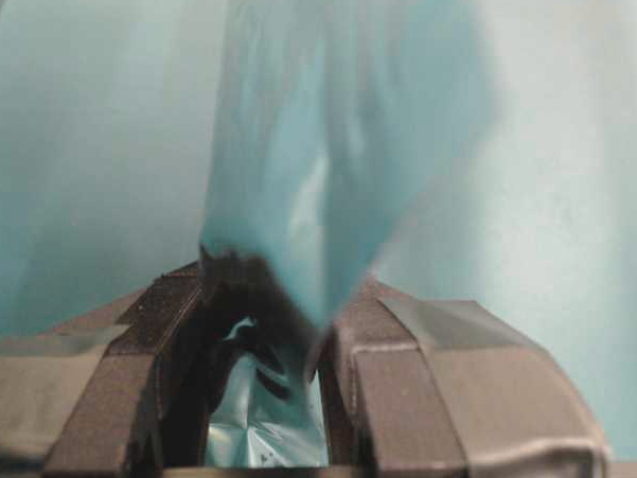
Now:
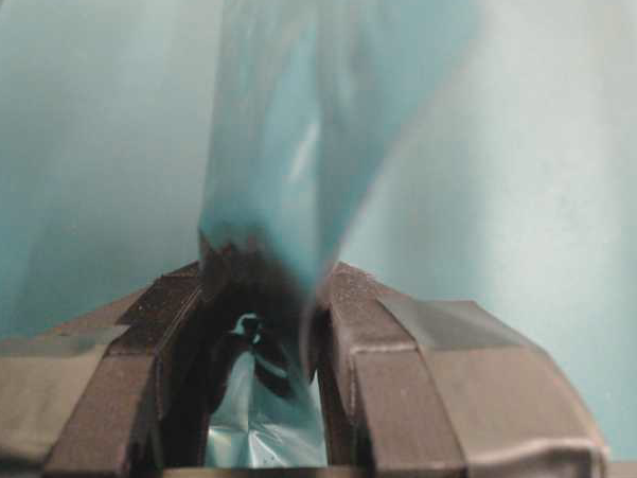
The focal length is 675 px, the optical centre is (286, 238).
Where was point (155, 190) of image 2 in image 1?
[154, 190]
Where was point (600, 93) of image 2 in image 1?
[595, 96]
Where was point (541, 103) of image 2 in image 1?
[536, 105]
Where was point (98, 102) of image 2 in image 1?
[97, 103]
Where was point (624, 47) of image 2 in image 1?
[619, 50]
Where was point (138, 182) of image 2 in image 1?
[137, 183]
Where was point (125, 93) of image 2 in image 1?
[125, 95]
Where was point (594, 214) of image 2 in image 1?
[589, 215]
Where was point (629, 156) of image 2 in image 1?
[624, 157]
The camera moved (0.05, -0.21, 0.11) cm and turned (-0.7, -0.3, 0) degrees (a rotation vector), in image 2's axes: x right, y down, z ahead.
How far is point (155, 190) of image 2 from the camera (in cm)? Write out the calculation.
In image 1: (154, 190)
Lens distortion: small
With the camera's turn undone = (154, 190) rotated by (0.7, 0.3, 0) degrees = (158, 182)
Shift in y = 182 - 190 = -8 px, too small to triangulate
Estimated depth ≈ 17.2 cm
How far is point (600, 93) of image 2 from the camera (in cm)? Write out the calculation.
In image 1: (595, 96)
Lens distortion: small
With the camera's turn undone = (595, 96) rotated by (0.7, 0.3, 0) degrees = (600, 87)
Shift in y = 87 - 93 = -6 px, too small to triangulate
Estimated depth ≈ 20.2 cm
